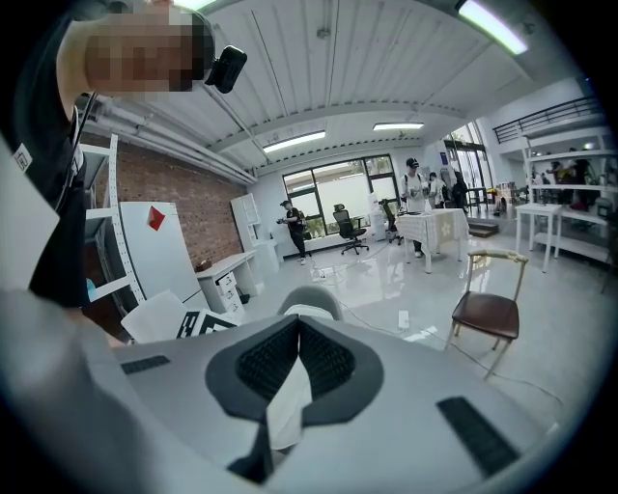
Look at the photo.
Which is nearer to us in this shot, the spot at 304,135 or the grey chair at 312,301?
the grey chair at 312,301
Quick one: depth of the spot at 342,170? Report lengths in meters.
4.226 meters
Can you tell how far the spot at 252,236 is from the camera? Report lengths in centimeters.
330.6 centimeters
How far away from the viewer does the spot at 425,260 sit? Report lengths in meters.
2.013 meters
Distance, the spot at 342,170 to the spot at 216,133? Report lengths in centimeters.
360.2 centimeters
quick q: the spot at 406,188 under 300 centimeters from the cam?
yes
